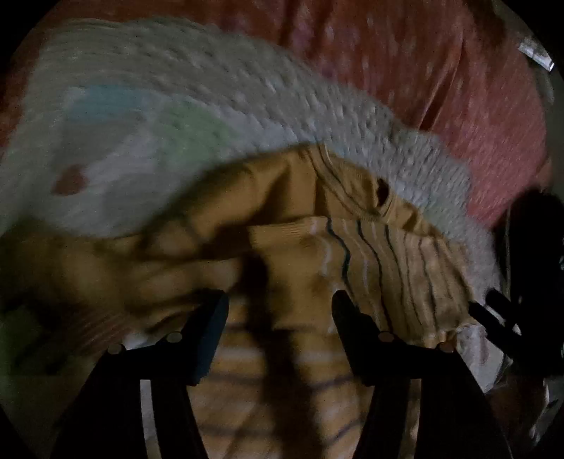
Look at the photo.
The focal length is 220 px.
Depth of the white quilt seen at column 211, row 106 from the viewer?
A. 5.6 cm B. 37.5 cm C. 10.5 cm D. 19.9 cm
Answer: D
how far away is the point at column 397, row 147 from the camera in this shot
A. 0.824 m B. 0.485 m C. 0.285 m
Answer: C
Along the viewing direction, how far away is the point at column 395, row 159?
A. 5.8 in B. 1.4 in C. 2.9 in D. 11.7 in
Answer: D
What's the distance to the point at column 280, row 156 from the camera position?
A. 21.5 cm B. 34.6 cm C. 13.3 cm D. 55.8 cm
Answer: A
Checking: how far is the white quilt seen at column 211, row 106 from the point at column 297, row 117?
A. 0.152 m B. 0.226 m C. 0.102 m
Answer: C
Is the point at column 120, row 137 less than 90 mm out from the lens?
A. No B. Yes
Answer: A
